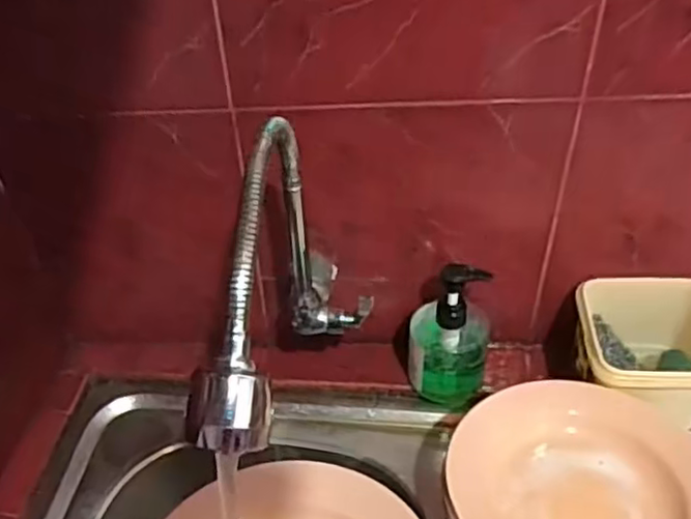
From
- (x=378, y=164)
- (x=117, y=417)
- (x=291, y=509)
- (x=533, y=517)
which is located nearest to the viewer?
(x=291, y=509)

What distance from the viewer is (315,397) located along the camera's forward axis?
75.3 cm

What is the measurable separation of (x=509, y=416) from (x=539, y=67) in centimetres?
30.1

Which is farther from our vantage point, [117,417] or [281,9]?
[117,417]

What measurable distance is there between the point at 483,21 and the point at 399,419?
0.398 m

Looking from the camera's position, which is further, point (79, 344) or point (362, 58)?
point (79, 344)

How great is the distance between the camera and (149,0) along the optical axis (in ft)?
1.871

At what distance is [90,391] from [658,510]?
58.6 cm

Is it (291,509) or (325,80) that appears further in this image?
(325,80)

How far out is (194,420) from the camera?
1.296 ft

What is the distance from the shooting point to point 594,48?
0.576 meters

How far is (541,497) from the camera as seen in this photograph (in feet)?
1.919

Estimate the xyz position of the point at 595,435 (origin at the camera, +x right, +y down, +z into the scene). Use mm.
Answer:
(225, 161, 624)

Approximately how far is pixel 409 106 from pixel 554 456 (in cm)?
33.4

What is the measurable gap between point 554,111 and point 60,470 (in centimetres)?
59.1

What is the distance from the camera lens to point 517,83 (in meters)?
0.594

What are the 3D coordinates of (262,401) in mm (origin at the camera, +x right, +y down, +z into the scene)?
(-50, 85, 402)

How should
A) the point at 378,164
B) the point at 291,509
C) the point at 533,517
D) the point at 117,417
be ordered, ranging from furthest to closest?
1. the point at 117,417
2. the point at 378,164
3. the point at 533,517
4. the point at 291,509

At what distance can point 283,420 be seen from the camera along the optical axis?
73.6 centimetres

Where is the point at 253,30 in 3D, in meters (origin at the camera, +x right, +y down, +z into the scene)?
(-0.075, -0.182, 0.571)

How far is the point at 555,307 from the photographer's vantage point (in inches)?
29.26

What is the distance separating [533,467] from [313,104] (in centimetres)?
37.2

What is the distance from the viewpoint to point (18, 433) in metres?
0.688
